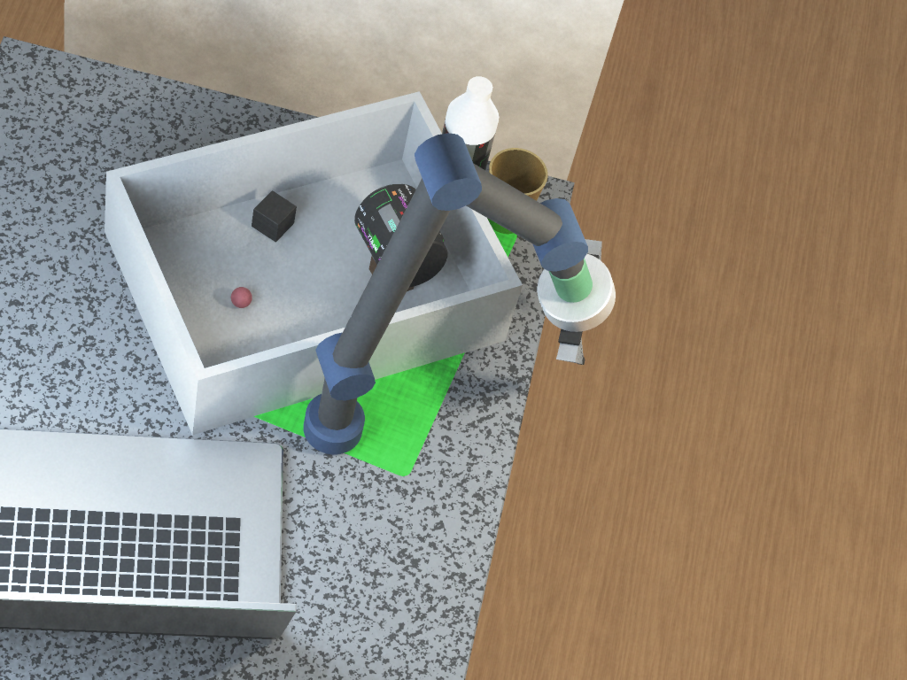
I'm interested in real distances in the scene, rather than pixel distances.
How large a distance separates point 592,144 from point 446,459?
1265mm

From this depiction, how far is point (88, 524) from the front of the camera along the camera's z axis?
2.458 m

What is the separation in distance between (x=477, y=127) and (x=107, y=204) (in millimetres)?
451

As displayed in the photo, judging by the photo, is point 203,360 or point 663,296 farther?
point 663,296

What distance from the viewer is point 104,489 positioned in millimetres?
2485

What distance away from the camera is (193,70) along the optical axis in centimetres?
327.4

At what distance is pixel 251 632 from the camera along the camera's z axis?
2383 millimetres

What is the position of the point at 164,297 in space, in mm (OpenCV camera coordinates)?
(-325, -48, 2505)

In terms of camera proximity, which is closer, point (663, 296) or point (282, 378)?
point (282, 378)

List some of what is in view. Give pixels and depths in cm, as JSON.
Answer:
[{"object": "cube", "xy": [274, 216], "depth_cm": 268.6}, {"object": "laptop", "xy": [141, 535], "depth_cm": 246.0}]

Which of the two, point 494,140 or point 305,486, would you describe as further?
point 494,140

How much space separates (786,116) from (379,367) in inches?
57.19

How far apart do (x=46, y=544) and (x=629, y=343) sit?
4.353ft

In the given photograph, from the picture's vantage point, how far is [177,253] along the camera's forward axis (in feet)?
8.796

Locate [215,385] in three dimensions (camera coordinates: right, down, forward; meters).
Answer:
(-0.264, 0.051, 2.479)

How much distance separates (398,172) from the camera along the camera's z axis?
2.797 meters

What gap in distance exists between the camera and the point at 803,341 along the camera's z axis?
358.1cm

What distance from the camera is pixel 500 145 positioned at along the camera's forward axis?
10.739 ft
